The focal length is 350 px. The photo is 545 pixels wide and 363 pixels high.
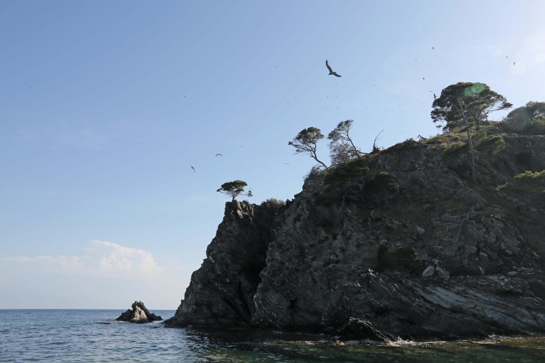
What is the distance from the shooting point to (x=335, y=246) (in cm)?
4422

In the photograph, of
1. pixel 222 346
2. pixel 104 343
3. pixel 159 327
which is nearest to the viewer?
pixel 222 346

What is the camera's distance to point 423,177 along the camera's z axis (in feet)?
159

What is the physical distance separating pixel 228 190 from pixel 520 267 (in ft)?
160

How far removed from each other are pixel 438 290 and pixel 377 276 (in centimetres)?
580

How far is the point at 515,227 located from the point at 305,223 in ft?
81.1

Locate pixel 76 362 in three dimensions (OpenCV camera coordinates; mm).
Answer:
(-15305, 14094, 26938)

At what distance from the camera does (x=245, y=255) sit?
55.5 meters

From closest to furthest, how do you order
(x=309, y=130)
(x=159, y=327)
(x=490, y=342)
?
(x=490, y=342)
(x=159, y=327)
(x=309, y=130)

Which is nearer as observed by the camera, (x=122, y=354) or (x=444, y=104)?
(x=122, y=354)

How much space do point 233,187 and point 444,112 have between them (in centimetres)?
4249

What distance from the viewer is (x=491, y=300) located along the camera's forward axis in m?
30.7

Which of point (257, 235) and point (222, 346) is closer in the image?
point (222, 346)

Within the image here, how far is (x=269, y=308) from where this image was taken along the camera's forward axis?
44.6 metres

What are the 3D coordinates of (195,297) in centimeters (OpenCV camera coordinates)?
(-1199, 1807, 5397)

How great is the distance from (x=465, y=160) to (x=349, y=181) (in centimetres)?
1635

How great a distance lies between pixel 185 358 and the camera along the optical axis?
26781 mm

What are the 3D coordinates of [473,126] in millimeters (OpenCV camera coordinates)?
(36188, -9901, 62344)

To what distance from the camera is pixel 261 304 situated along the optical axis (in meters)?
45.6

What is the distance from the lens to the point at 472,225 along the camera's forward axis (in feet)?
123

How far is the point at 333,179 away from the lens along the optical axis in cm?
5109

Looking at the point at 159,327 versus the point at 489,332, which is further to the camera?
the point at 159,327

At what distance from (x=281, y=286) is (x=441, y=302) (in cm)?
1944
